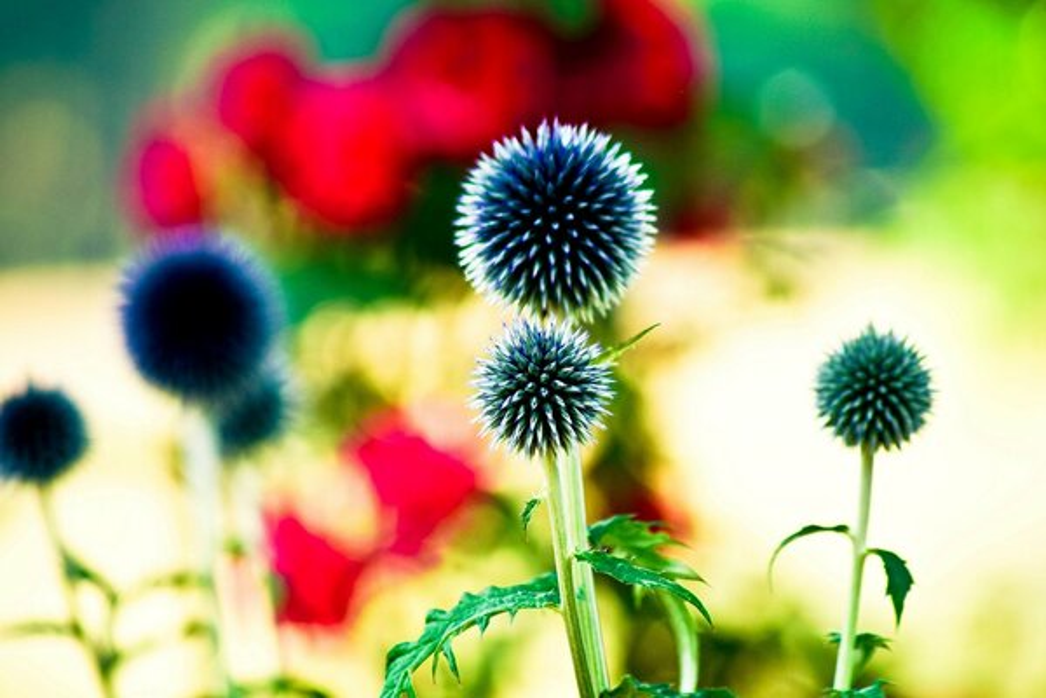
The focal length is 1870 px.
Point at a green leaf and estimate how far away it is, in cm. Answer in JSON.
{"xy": [640, 578], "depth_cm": 31.1}
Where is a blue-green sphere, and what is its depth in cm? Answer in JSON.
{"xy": [555, 222], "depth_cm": 36.8}
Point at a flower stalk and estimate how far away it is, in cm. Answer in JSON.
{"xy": [208, 520], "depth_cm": 45.5}
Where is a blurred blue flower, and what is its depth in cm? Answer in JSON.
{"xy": [199, 316], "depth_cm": 55.4}
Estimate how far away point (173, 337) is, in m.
0.547
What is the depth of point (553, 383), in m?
0.342
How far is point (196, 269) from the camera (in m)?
0.547
